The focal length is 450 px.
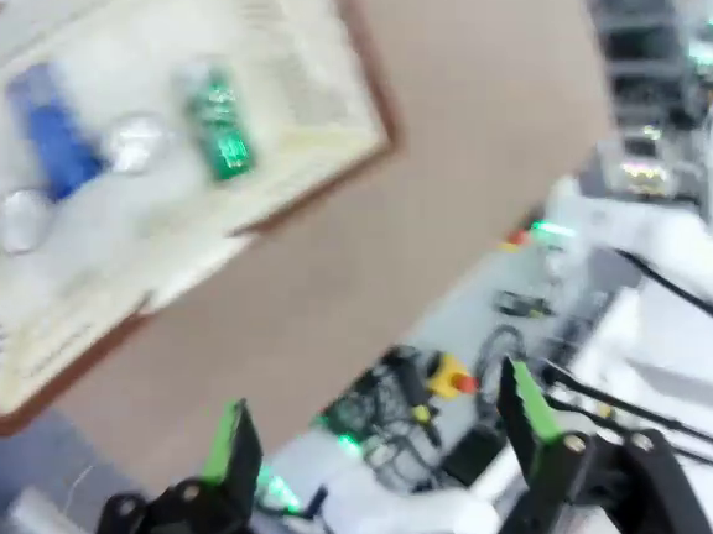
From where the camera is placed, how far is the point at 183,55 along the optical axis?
42.4 centimetres

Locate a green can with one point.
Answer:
(218, 129)

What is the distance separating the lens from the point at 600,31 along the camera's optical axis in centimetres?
236.9

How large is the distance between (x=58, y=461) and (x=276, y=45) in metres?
1.49

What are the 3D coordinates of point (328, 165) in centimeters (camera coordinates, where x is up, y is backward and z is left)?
(8.5, -36.4, 2.3)

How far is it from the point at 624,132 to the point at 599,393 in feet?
7.50

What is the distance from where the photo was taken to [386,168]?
0.61 m

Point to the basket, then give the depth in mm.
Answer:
(312, 48), 360 mm

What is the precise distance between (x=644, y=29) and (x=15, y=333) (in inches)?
127.51

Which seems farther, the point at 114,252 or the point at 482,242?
the point at 482,242

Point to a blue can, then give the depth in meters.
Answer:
(57,147), 0.332 meters

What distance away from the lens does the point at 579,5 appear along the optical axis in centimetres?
81.4

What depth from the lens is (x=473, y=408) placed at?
1093 millimetres

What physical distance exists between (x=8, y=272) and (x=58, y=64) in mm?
218

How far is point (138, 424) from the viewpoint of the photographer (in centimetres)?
47.5

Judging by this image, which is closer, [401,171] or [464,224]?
[401,171]

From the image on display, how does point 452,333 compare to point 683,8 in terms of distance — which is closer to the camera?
point 452,333

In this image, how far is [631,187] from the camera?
2.81 meters

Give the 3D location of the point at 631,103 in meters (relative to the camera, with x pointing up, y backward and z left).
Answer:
(1.108, -2.460, -1.832)

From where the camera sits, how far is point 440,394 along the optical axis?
3.030 ft
